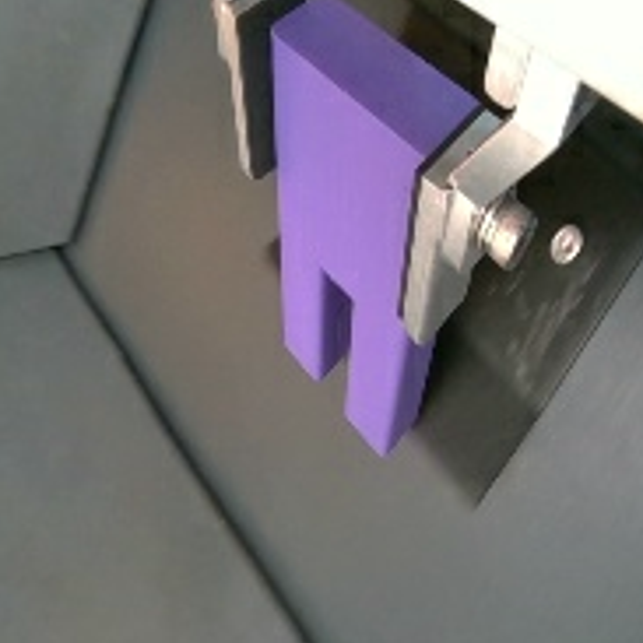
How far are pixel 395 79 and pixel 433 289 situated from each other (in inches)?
1.49

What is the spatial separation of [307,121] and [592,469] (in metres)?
0.15

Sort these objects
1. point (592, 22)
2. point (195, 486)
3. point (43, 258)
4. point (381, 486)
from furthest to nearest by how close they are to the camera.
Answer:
point (43, 258) > point (195, 486) > point (381, 486) > point (592, 22)

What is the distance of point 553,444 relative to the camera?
0.719ft

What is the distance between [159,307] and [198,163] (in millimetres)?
72

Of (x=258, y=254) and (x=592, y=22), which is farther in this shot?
(x=258, y=254)

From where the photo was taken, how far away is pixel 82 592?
29.1 centimetres

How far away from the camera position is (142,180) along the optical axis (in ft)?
1.10

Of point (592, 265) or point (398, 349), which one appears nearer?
point (398, 349)

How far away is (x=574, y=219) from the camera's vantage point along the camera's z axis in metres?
0.20

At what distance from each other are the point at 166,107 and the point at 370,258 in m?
0.22

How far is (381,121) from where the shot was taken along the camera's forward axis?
120 mm

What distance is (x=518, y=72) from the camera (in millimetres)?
99

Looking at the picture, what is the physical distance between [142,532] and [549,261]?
0.23 m

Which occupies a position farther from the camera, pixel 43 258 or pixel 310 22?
pixel 43 258

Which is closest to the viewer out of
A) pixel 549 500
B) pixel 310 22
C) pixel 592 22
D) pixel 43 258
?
pixel 592 22

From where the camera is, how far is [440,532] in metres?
0.25

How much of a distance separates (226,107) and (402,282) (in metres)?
0.19

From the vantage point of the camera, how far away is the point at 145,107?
0.33 meters

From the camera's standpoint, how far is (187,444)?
1.080 ft

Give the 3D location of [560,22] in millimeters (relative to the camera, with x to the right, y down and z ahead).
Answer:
(31, -30, 72)

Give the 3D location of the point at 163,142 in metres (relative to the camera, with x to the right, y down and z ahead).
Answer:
(-0.094, -0.080, 0.325)

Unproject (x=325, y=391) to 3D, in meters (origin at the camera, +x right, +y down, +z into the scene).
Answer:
(0.002, 0.026, 0.275)
